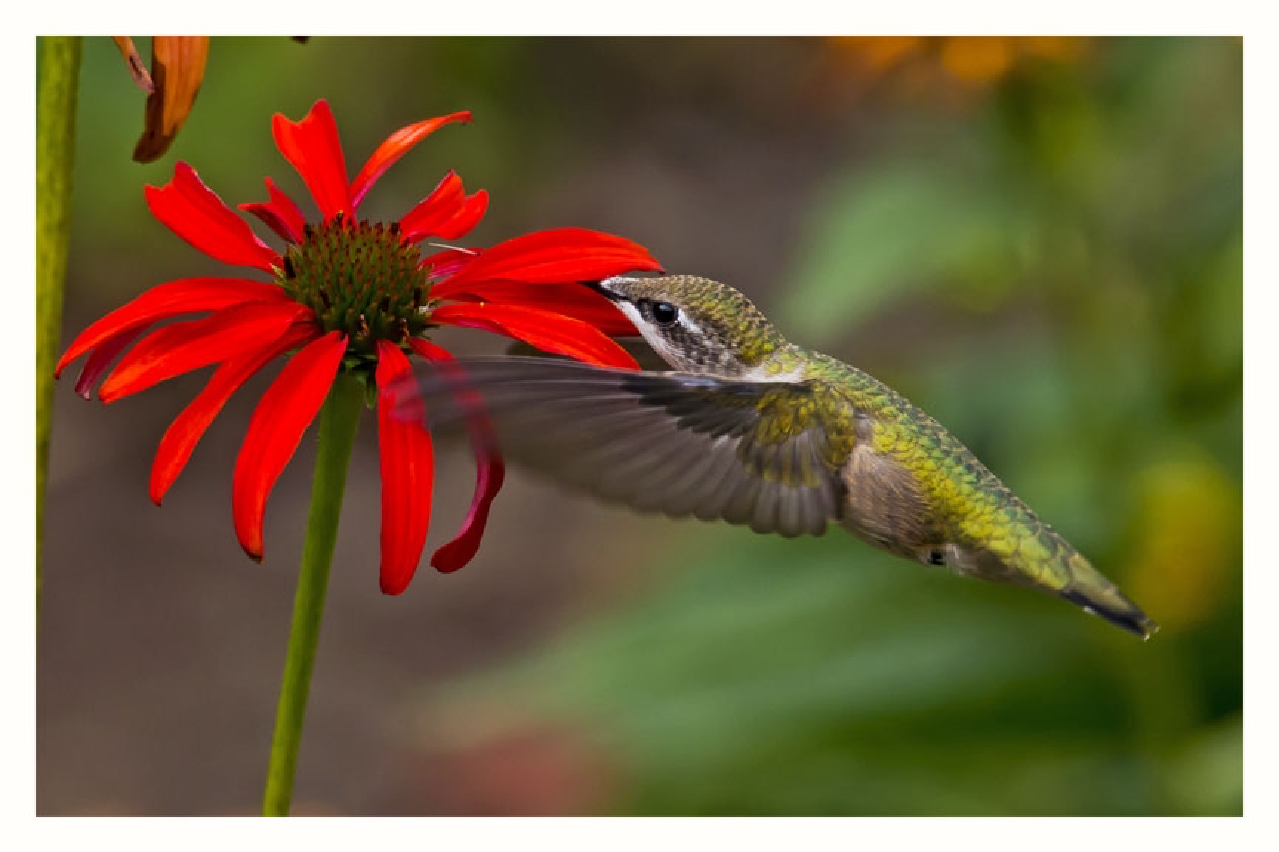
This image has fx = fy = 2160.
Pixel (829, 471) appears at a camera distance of 10.4 in.
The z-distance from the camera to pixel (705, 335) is 9.9 in.
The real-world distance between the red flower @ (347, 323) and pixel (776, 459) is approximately 2.1 in.
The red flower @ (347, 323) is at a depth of 9.5 in.
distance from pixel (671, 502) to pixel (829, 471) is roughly 1.3 in
